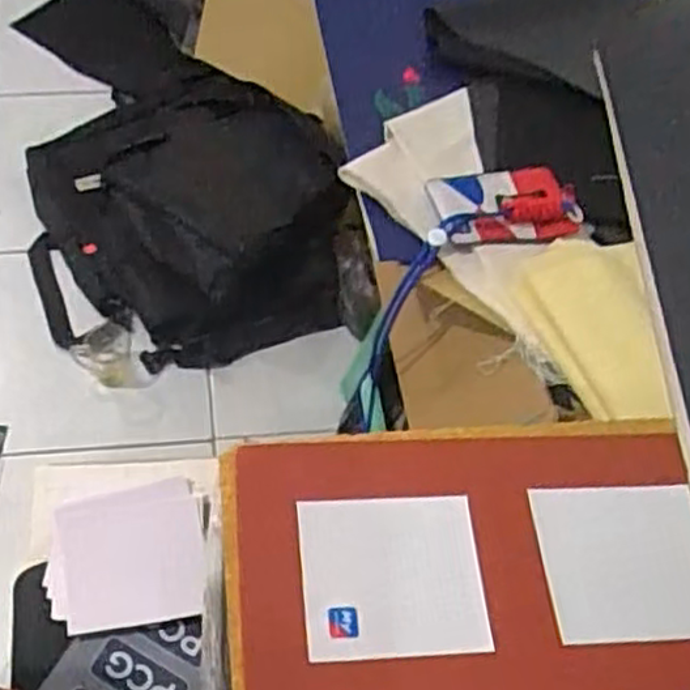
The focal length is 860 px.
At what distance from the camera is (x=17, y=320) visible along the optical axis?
142.2 cm

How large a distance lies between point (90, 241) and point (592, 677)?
1198mm

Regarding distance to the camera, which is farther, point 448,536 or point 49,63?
point 49,63

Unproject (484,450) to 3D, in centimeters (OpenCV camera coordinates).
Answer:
(8.3, 6.4, 52.7)

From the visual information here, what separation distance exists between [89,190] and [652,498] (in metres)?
1.234

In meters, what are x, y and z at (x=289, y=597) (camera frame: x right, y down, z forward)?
(-0.030, 0.138, 0.463)

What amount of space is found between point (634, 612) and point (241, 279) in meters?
1.020

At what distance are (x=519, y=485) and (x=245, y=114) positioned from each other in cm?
119.7

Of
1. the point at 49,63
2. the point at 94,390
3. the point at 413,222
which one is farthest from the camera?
the point at 49,63

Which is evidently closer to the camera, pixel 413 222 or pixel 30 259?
pixel 413 222

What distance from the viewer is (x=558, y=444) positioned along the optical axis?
21.18 inches

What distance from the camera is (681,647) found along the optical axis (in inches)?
18.87

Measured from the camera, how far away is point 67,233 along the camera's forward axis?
1470 mm

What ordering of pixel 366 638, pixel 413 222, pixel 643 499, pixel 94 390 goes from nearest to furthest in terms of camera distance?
pixel 366 638, pixel 643 499, pixel 413 222, pixel 94 390

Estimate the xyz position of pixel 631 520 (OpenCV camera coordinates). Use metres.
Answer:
(0.166, 0.103, 0.514)

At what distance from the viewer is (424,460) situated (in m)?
0.516

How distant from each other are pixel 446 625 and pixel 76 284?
1138 mm

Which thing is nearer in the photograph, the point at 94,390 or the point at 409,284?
the point at 409,284

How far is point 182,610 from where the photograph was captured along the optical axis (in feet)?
1.908

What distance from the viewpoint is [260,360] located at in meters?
1.409

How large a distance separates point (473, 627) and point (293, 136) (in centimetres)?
120.0

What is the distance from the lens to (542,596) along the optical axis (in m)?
0.486

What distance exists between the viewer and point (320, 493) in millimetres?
495
